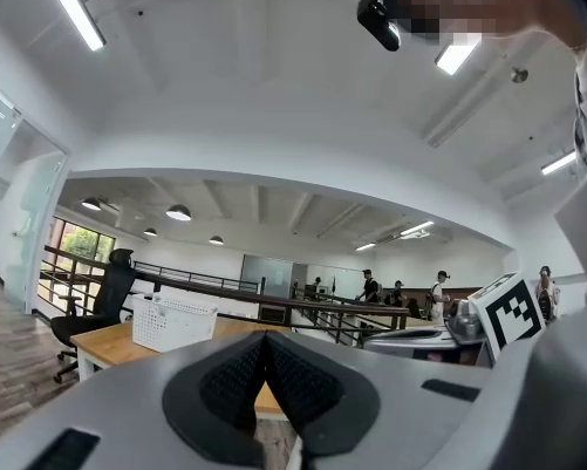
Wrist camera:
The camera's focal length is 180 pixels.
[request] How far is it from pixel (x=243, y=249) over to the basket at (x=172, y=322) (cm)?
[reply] About 610.3 centimetres
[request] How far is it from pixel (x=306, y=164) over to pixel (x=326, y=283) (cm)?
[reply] About 551.3 centimetres
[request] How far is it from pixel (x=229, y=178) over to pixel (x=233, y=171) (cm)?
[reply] About 13.6 centimetres
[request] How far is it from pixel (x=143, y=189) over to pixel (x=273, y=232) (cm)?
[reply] About 492.5 centimetres
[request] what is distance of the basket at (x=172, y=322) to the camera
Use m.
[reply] About 0.539 metres
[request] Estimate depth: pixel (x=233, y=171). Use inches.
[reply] About 66.1 inches
